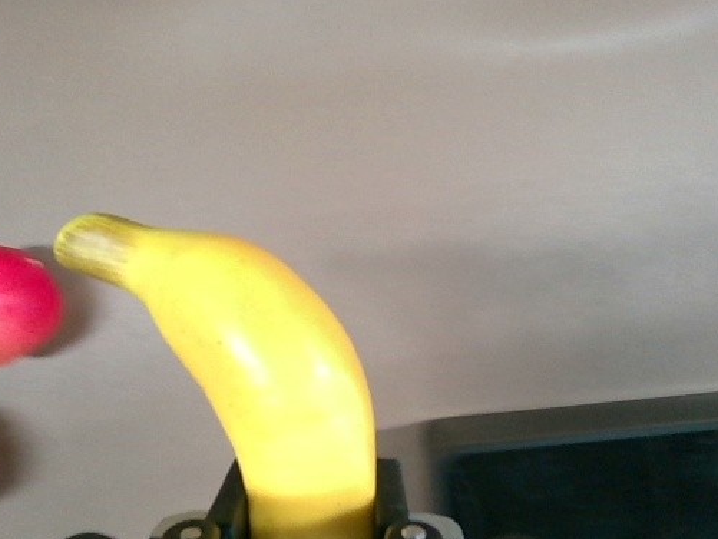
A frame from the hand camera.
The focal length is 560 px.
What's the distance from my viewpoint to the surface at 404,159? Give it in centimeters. 38.9 centimeters
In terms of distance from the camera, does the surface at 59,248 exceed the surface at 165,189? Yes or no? no
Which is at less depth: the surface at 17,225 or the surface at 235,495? the surface at 235,495
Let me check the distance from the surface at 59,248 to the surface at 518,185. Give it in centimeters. 31.5 centimeters
